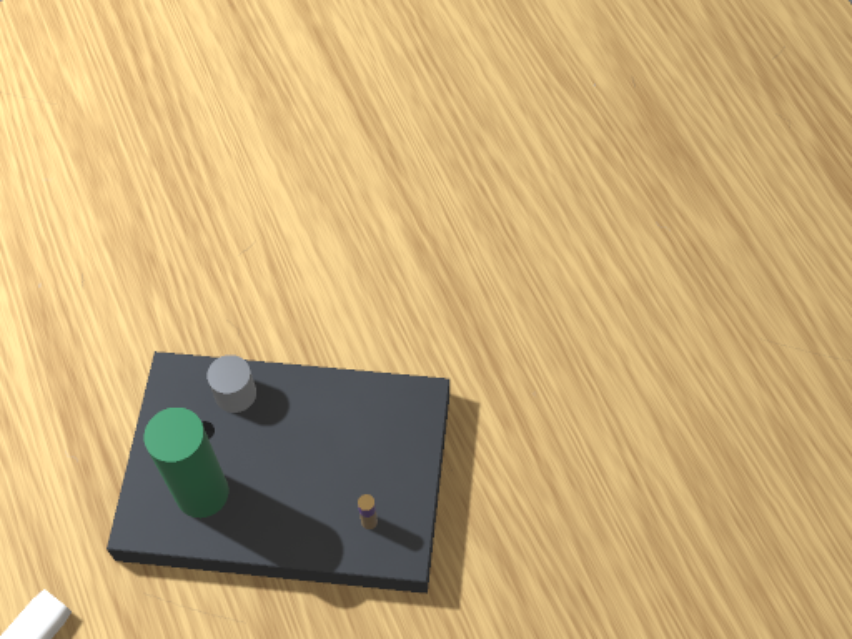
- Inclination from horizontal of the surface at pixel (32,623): 0 degrees
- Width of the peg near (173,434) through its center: 0.023 m
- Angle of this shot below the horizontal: 61 degrees
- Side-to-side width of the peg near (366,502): 0.007 m
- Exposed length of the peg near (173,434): 0.064 m
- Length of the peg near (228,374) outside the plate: 0.020 m
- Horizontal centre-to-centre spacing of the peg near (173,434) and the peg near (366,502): 0.075 m
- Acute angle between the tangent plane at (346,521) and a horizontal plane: 0 degrees
